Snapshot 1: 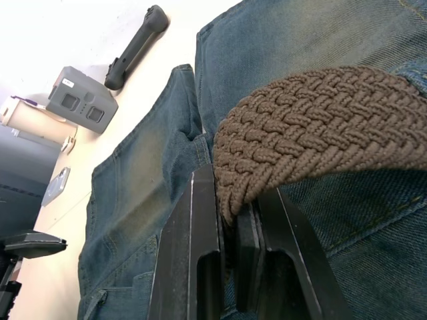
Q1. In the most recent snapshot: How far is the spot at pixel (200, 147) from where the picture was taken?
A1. 0.253 m

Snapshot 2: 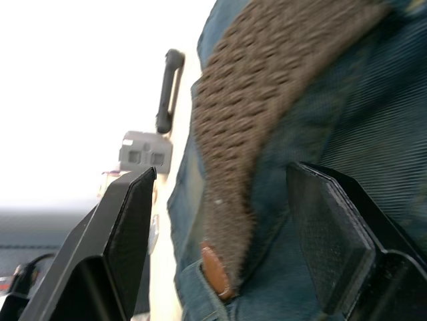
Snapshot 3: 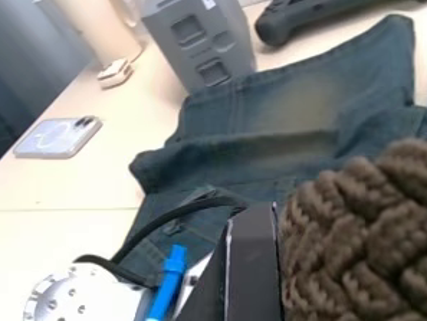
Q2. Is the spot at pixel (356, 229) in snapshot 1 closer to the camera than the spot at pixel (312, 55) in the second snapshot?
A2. no

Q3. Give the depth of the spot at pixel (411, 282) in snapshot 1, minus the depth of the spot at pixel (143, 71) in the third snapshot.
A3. -0.728 m

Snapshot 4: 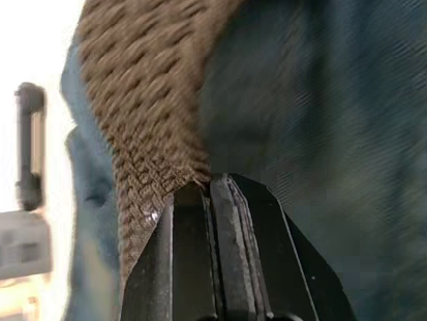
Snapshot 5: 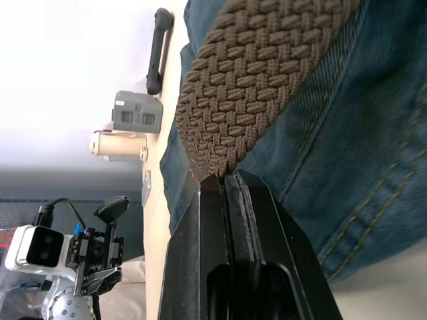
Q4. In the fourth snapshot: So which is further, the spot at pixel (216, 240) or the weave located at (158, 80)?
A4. the weave located at (158, 80)

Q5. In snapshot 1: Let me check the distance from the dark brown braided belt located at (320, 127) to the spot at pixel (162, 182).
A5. 0.252 m

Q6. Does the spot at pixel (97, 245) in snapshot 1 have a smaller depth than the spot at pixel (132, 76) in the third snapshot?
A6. yes

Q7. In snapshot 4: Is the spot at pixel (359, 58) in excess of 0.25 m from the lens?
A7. no

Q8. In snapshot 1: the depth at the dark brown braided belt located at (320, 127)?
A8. 0.063 m

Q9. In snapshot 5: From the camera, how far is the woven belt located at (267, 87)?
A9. 0.073 m

